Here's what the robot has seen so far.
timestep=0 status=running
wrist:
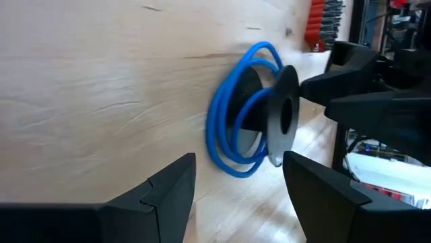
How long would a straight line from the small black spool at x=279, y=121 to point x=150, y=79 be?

They're about 89 millimetres apart.

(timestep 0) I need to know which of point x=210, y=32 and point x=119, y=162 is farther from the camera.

Point x=210, y=32, it's more distant.

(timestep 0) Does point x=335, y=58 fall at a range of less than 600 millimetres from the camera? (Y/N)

Y

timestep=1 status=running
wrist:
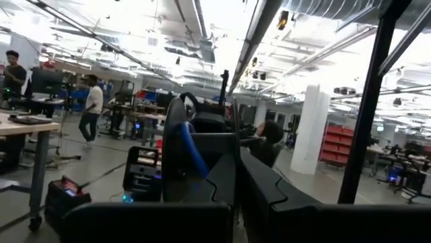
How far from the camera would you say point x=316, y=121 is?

The depth is 5168 millimetres.

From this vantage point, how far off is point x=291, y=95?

The depth is 5665 millimetres.

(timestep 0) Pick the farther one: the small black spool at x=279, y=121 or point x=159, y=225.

The small black spool at x=279, y=121 sits farther back.

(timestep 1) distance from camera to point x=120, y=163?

Close to 4231 millimetres.

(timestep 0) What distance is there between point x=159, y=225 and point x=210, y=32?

I get 115 millimetres.

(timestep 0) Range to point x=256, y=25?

Point x=256, y=25 sits about 178 millimetres away.

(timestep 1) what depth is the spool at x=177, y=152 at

Around 117 millimetres.

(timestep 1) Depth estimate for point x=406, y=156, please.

Roughly 5083 millimetres.

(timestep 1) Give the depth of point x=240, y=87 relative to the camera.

It's about 5823 millimetres away.

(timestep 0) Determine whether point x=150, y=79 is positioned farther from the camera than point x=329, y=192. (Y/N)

Y

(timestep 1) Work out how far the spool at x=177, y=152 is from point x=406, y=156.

About 6728 millimetres apart.

